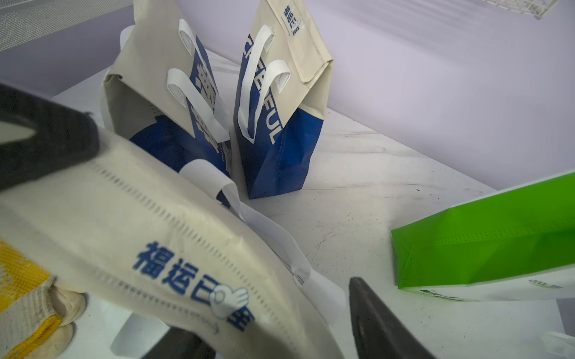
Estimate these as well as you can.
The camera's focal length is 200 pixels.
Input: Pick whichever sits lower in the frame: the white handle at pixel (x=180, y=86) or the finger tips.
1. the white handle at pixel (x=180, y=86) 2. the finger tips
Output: 2.
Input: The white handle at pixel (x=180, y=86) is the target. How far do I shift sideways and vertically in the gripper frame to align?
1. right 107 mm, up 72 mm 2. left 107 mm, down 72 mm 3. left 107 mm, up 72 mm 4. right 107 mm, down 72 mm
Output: 3.
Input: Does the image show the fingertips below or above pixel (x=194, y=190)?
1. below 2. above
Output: 1.
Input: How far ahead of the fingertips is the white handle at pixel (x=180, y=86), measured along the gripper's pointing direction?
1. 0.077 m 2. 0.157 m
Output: 2.
